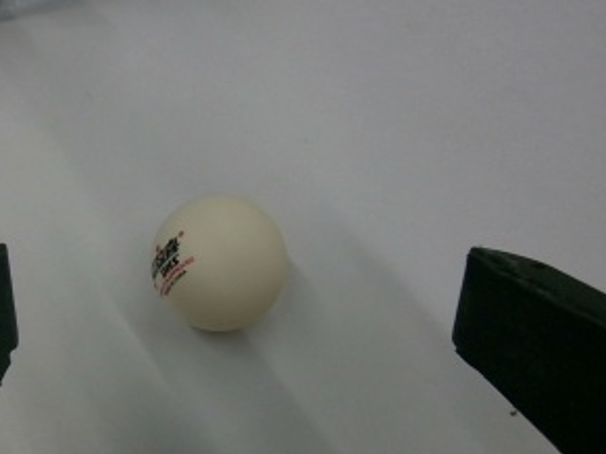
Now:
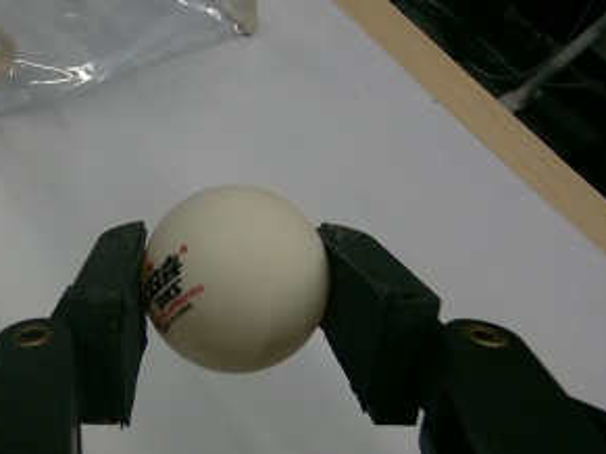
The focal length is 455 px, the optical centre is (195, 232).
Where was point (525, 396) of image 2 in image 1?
on the gripper
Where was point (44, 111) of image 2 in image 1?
[74, 9]
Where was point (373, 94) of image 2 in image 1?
out of view
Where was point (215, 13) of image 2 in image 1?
out of view
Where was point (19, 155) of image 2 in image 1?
[42, 60]
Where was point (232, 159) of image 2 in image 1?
[324, 56]
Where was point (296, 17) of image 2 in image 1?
out of view
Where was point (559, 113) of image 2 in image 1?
out of view
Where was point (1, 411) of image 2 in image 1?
on the gripper
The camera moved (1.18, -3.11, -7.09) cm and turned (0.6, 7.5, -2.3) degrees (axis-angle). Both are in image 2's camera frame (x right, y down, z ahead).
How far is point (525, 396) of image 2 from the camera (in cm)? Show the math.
Same point in image 1: it moves with the camera, so can't triangulate
Depth by eye ≈ 5.5 cm
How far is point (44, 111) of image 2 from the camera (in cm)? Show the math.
Same point in image 1: (74, 9)
Lens distortion: small
Without the rotation = (74, 9) rotated by (-0.6, -7.5, 2.3) degrees = (18, -1)
Shift in y = -1 − 111 = -112 px
Pixels from centre = -1 − 232 = -233 px
Depth = (focal length × move down − pixels from centre × move ahead) / shift = (455 × (-3.11) − (-233) × (-7.09)) / (-112) = (-1415.05 − 1651.97) / (-112) = -3067.02 / (-112) = 27.4 cm
